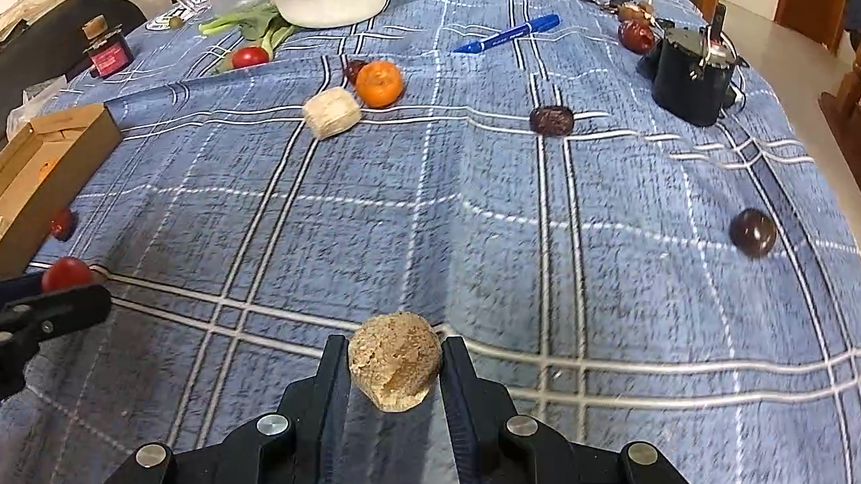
If the camera's near clipping plane were pushed steadily outward, which of the tan fruit chunk located at (395, 368) or the pale chunk located at (332, 112) would get clipped first? The tan fruit chunk.
To place a cup beside the tomato located at (250, 57) on the side away from the tan fruit chunk located at (395, 368), should it go right or left of the tomato located at (250, 57) in the image? Left.
Should the photographer's focus distance for the small pink bottle located at (107, 49) be set farther or nearer compared with that for the pale chunk located at (332, 112)? Farther.
